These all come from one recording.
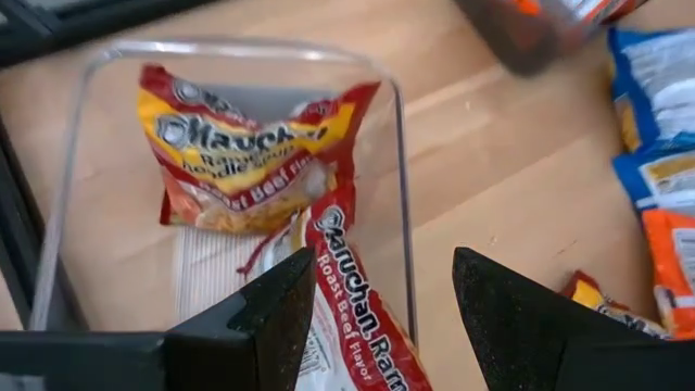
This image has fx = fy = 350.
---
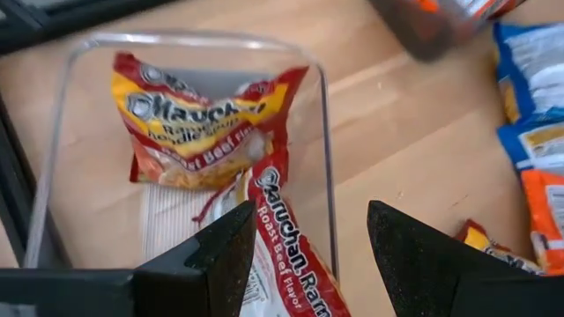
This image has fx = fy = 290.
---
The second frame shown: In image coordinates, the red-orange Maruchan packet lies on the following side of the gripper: right.
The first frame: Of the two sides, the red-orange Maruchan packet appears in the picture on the right.
